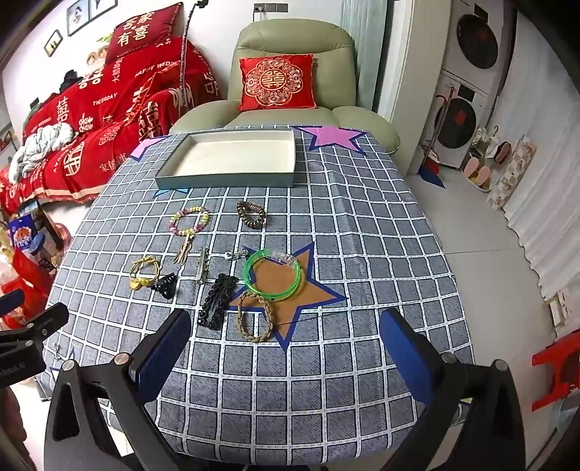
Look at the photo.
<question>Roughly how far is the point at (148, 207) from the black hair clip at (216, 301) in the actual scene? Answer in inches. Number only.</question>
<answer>10.4</answer>
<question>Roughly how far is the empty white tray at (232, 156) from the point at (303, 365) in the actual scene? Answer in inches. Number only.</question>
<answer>17.9</answer>
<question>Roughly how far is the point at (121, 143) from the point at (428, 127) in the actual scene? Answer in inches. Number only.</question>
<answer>78.5</answer>
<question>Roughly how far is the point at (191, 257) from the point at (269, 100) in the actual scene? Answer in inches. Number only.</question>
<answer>39.6</answer>
